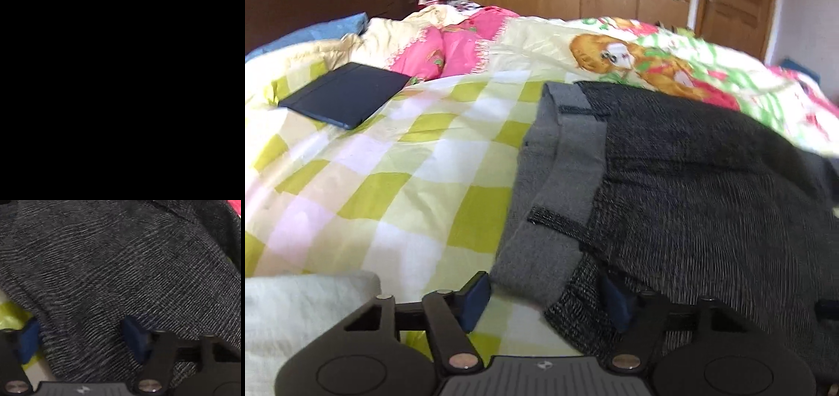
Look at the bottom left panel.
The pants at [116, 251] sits 19.3cm from the camera.
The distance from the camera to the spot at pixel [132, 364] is 14.6cm.
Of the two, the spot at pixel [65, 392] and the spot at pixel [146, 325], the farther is the spot at pixel [146, 325].
